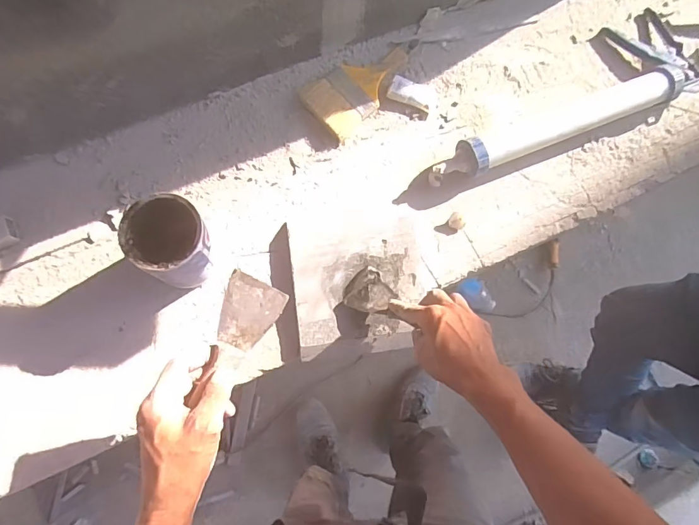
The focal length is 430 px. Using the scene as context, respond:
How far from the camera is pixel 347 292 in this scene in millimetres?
634

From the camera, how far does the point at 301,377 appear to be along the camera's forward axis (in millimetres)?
1370

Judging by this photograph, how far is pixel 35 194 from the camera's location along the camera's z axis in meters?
0.665

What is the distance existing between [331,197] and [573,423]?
88.9 centimetres

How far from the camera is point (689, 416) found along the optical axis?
748 mm

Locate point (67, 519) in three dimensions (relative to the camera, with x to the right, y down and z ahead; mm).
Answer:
(-807, 735, 1232)

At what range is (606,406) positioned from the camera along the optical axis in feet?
3.409

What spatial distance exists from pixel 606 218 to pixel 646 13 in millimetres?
874

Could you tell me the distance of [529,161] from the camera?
732 millimetres

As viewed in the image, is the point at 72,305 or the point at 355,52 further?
the point at 355,52

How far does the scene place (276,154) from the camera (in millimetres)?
707

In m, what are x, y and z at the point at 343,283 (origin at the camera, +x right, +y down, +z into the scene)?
(-0.009, 0.032, 0.641)

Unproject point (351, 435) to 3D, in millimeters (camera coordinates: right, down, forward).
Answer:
(5, 530, 1322)

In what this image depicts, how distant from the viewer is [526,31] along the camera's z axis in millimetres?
796

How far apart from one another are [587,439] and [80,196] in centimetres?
122.0

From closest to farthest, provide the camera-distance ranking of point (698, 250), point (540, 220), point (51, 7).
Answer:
1. point (51, 7)
2. point (540, 220)
3. point (698, 250)

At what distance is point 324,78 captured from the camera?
72.4cm

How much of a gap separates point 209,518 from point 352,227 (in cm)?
105.5

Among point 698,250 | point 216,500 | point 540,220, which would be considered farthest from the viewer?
point 698,250

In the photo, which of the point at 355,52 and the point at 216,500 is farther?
the point at 216,500

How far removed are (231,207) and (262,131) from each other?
0.142m

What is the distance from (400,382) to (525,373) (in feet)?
1.350

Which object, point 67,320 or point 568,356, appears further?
point 568,356
